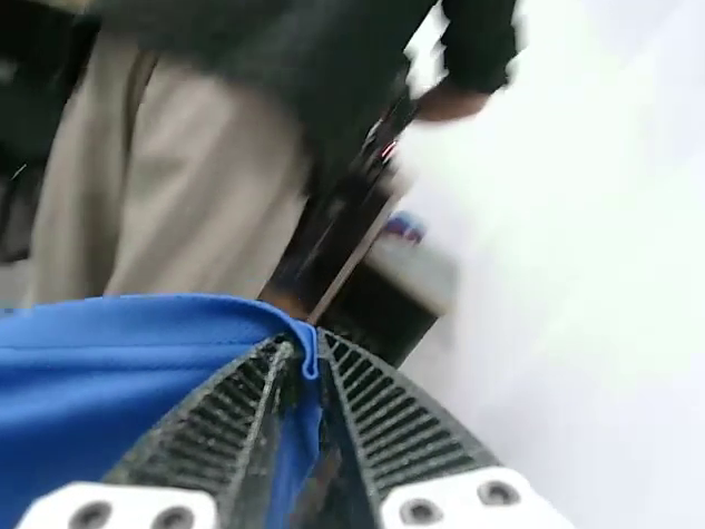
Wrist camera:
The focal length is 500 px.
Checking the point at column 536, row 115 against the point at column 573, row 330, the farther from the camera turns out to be the point at column 536, row 115.
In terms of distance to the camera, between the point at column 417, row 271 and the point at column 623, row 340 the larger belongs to the point at column 417, row 271.
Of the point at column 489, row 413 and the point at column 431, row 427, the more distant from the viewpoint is the point at column 489, row 413.
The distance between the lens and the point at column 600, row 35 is 1.41 m.
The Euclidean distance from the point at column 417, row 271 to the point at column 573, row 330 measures 0.42 m.
